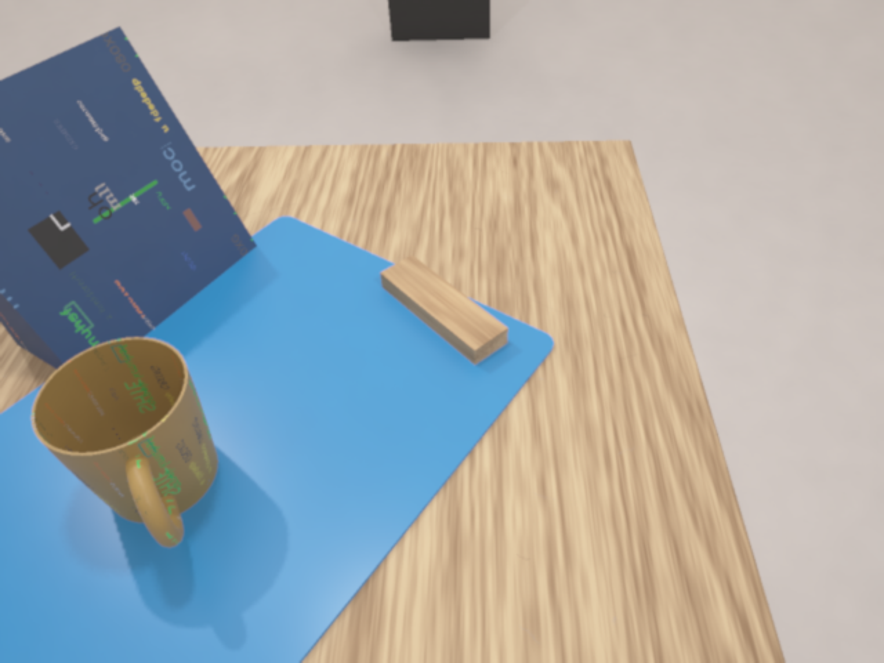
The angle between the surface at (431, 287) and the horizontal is 0 degrees.
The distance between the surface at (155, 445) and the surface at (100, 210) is 0.189 m.
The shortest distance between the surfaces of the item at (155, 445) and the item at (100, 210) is 0.065 m.
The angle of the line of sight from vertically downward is 44 degrees.
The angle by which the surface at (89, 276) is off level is 65 degrees.
